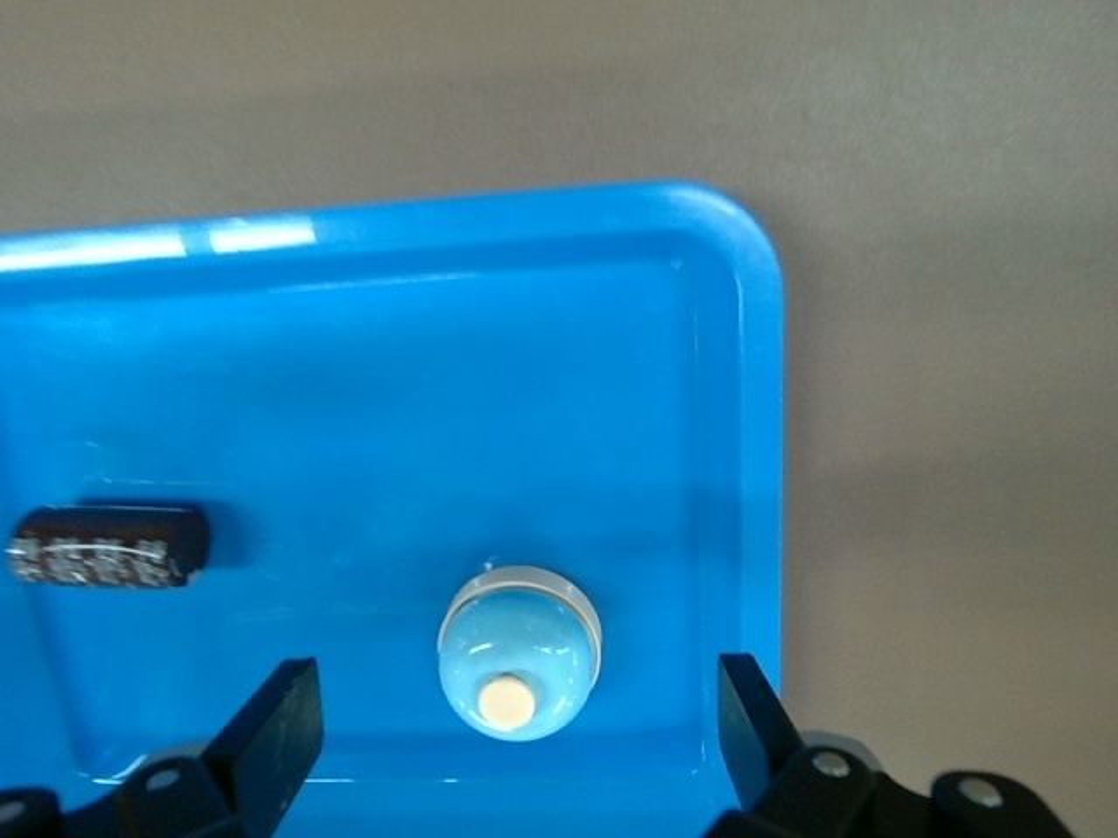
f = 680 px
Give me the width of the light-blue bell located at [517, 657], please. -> Roughly 6.2 cm.
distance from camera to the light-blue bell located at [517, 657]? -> Roughly 24.0 cm.
